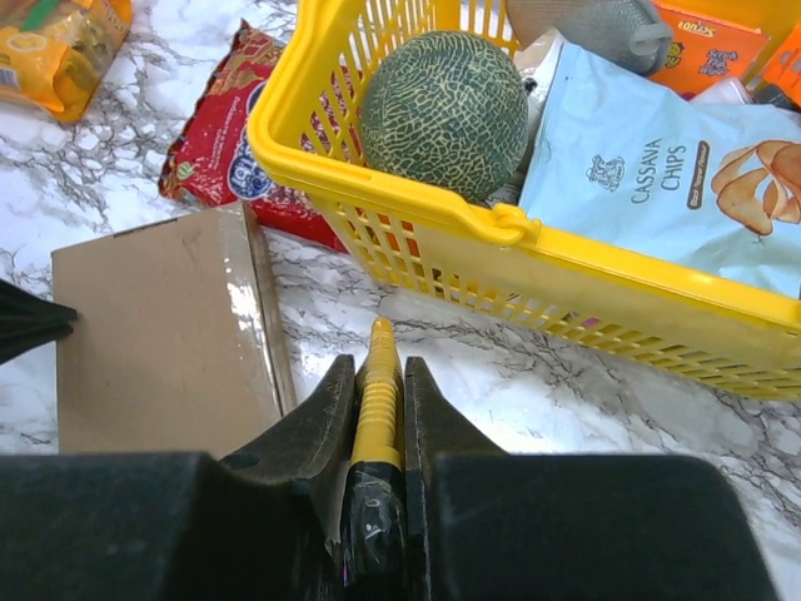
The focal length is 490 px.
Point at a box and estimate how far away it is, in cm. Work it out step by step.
Position in the image: (173, 359)
Endpoints: (57, 361), (279, 320)
Size in the image = sqrt((279 - 57)^2 + (361 - 320)^2) = 226 px
Actual size ≈ 18.6 cm
Depth = focal length * actual size / size in the image = 490 * 18.6 / 226 = 40.3 cm
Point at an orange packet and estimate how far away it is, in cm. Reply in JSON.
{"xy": [714, 50], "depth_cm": 38.5}
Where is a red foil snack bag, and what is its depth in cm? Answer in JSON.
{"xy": [213, 169], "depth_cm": 49.0}
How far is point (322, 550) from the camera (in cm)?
7.3
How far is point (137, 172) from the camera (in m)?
0.53
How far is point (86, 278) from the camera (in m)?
0.43
